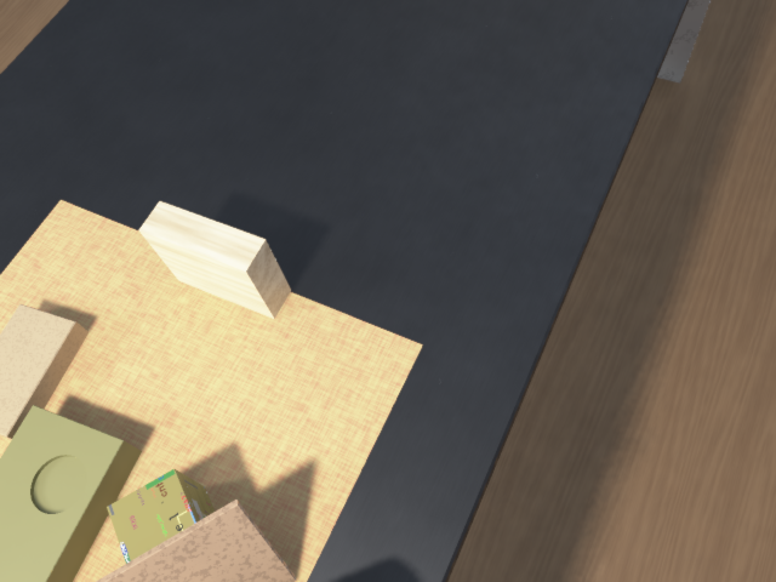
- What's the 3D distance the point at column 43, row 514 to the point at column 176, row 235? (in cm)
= 20.9
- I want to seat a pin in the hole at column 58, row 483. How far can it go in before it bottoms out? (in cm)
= 0.4
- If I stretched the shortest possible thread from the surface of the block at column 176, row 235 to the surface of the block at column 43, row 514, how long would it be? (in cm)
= 13.3
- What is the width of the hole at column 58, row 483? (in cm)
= 4.0
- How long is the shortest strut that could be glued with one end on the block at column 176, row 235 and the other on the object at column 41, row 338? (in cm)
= 8.2
